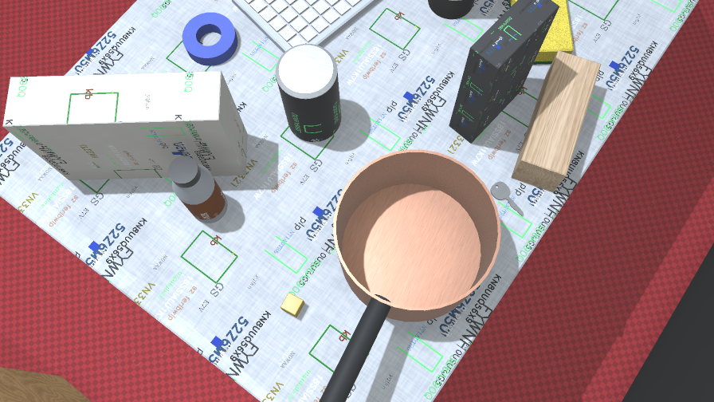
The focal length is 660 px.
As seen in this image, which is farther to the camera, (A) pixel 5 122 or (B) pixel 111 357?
(B) pixel 111 357

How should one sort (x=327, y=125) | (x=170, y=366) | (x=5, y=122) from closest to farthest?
(x=5, y=122), (x=327, y=125), (x=170, y=366)

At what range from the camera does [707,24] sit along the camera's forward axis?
5.300 feet

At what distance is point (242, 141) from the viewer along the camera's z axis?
30.54 inches

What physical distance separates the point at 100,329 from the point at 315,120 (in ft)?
2.96

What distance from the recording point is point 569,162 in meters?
0.73

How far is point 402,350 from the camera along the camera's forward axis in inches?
28.58

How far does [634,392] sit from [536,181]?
75.0 centimetres

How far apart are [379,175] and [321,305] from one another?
0.526 feet

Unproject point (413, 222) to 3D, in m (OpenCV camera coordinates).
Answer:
(0.066, 0.025, 0.768)

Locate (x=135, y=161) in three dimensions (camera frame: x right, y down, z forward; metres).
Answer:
(-0.248, -0.044, 0.744)

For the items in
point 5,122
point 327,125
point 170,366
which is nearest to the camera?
point 5,122

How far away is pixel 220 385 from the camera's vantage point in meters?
1.36

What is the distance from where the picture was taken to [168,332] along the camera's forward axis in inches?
55.09

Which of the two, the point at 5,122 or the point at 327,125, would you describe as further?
the point at 327,125

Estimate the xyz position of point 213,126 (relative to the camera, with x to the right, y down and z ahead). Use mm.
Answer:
(-143, -74, 662)

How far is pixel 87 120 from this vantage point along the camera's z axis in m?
0.65

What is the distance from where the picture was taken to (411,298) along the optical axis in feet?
2.43

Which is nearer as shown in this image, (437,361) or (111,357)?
(437,361)

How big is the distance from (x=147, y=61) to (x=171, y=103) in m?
0.23

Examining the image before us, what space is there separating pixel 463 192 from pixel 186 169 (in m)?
0.30

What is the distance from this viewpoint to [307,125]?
757mm

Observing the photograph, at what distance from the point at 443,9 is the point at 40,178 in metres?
0.54
